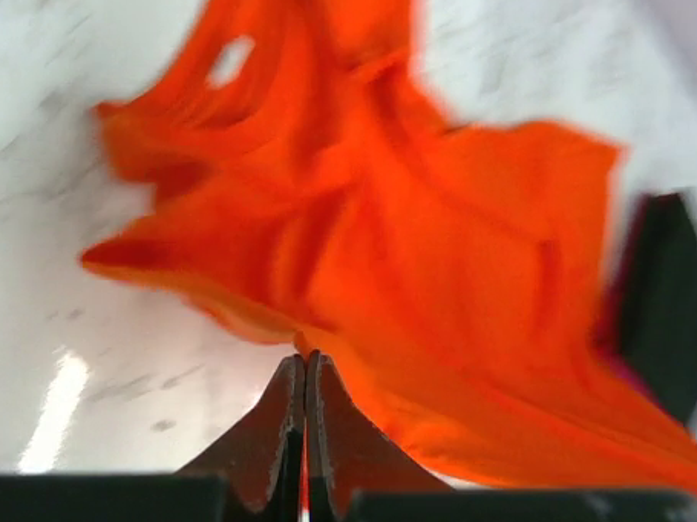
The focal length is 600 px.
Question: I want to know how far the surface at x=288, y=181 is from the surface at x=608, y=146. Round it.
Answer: about 40 centimetres

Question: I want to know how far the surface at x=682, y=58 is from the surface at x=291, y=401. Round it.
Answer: about 80 centimetres

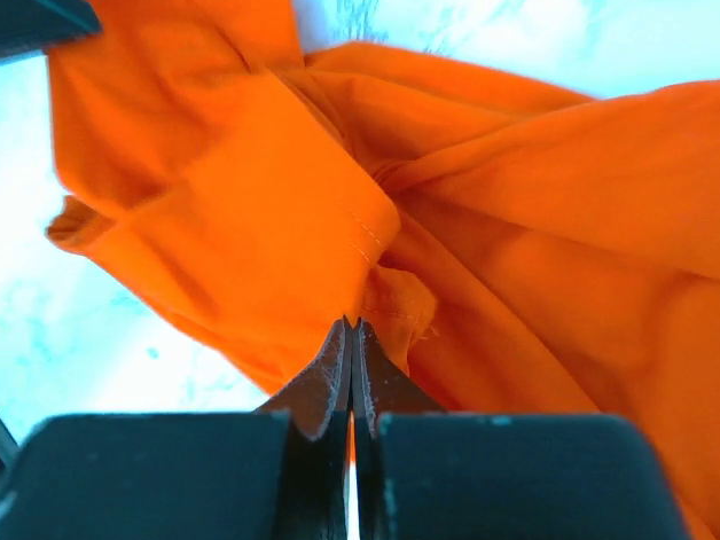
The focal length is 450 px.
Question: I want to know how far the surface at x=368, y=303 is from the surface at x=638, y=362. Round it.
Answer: about 11 centimetres

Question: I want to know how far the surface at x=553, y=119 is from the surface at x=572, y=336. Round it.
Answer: about 9 centimetres

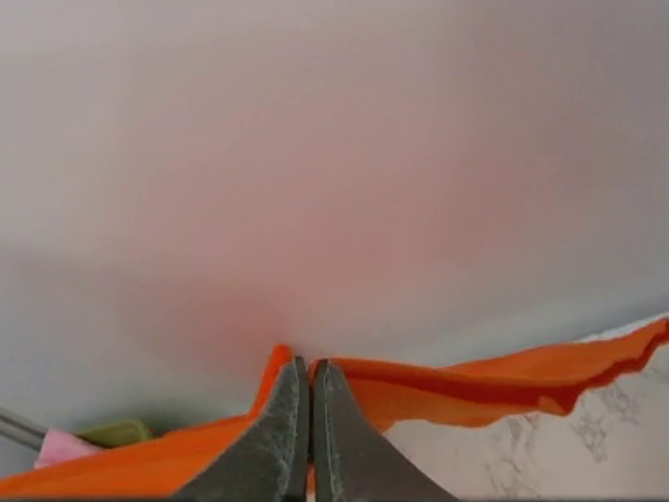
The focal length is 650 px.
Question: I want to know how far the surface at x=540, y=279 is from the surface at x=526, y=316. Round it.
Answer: about 6 centimetres

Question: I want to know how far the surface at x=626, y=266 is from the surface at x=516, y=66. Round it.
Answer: about 25 centimetres

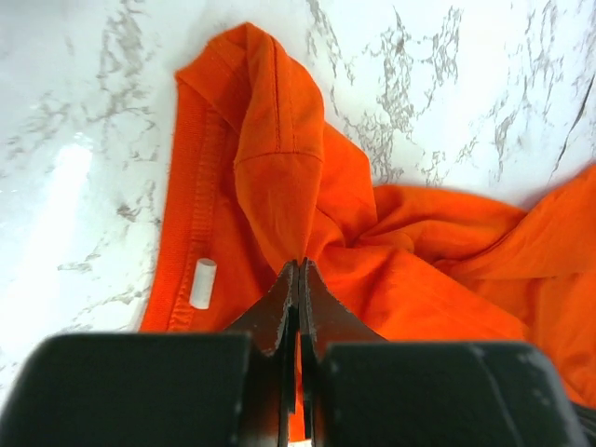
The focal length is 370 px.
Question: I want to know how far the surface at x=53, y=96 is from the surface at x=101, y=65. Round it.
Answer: about 3 centimetres

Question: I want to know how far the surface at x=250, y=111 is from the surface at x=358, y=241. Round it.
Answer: about 10 centimetres

